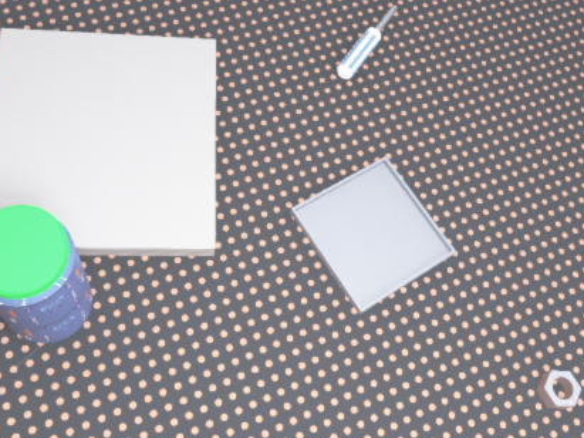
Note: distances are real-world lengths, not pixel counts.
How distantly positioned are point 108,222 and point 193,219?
78 mm

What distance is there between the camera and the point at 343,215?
0.732 m

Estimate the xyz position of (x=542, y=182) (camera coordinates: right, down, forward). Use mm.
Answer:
(272, -40, 783)

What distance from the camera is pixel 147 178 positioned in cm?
69.8

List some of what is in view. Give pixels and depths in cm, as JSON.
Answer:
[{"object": "screwdriver", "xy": [363, 47], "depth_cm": 79.6}, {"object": "tray", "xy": [372, 233], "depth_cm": 72.9}, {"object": "nut", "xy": [566, 383], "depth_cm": 69.1}]

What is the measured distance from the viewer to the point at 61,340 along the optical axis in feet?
2.139

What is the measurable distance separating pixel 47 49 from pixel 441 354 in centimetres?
49.6

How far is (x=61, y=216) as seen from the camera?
26.44 inches

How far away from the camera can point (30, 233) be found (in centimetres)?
53.5

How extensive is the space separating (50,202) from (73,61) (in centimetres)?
15.6

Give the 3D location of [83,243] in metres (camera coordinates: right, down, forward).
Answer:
(-0.190, 0.022, 0.665)

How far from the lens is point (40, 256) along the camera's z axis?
52.9cm

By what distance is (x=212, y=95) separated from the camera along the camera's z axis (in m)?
0.742

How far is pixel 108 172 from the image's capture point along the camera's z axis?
0.694 metres

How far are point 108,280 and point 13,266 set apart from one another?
6.24 inches
